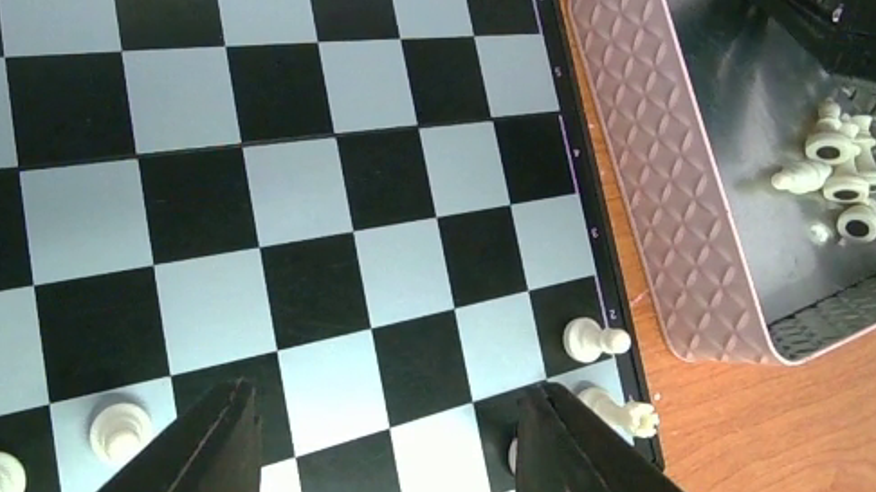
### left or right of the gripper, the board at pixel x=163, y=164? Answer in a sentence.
Aligning the TCP with the board requires a shift to the left.

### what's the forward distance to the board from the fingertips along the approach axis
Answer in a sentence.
The approach-axis offset between the TCP and the board is 11.8 centimeters.

